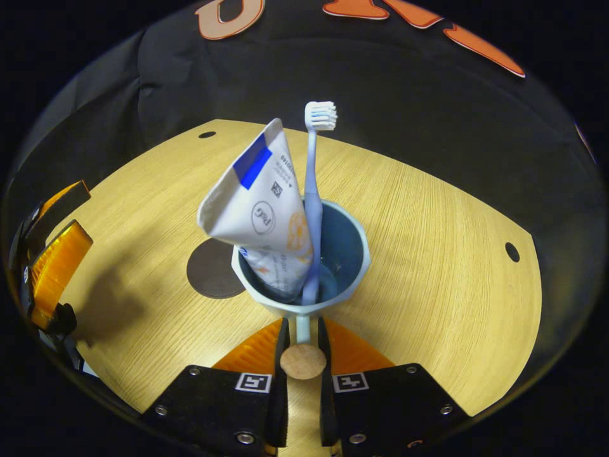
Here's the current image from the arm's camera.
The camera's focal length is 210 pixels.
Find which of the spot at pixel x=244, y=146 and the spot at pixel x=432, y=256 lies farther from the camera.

The spot at pixel x=244, y=146

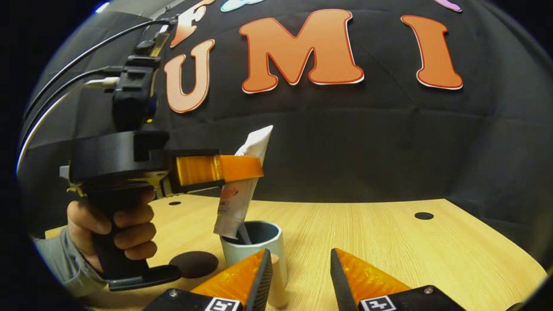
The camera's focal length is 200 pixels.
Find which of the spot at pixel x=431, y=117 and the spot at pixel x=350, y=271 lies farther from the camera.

The spot at pixel x=431, y=117

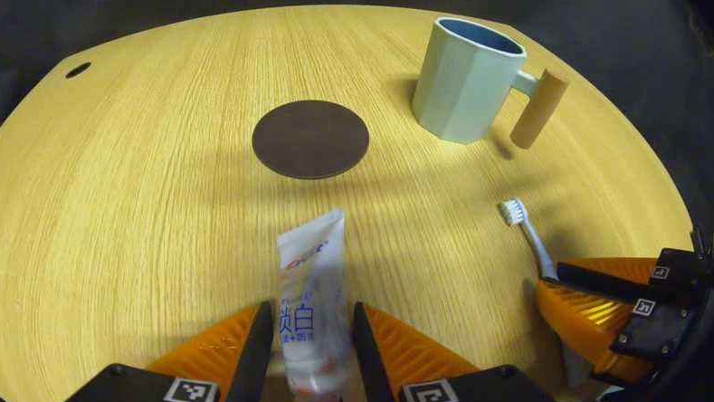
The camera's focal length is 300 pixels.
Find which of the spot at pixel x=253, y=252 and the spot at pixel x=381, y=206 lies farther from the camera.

The spot at pixel x=381, y=206

